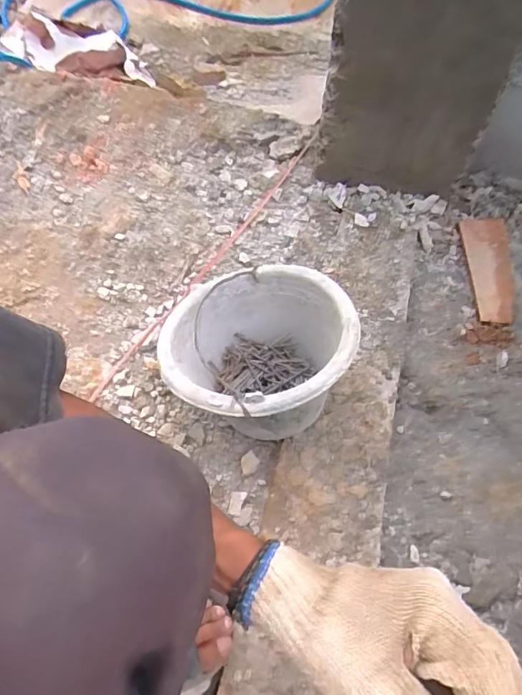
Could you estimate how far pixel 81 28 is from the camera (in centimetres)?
141.4

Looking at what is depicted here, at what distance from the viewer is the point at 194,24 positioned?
160.8cm

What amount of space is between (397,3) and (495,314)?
520 mm

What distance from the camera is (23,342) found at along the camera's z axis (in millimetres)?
328

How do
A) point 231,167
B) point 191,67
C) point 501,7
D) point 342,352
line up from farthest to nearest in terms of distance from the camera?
1. point 191,67
2. point 231,167
3. point 501,7
4. point 342,352

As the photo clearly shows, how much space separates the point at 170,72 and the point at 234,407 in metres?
1.309

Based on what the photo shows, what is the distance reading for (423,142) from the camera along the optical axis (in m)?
0.880

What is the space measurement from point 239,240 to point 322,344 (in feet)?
1.128

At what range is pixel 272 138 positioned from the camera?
108.9 cm

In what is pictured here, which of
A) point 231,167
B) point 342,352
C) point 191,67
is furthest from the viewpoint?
point 191,67

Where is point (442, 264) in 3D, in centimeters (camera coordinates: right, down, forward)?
(35.3, -16.1, 93.8)

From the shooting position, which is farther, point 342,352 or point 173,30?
point 173,30

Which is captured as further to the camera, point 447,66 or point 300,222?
point 300,222

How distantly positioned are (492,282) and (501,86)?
330mm

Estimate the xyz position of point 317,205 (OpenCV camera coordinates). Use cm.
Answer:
(11.7, -29.6, 100.2)

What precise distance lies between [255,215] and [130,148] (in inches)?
13.15

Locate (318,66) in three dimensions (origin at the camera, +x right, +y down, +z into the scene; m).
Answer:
(0.179, -0.883, 1.518)

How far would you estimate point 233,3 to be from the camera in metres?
1.715

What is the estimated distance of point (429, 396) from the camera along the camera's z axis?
745 millimetres

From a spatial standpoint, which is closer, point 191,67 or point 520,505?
point 520,505

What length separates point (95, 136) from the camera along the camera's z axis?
1.097m

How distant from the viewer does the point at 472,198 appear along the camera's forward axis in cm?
101.3

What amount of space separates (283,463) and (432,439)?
0.239m
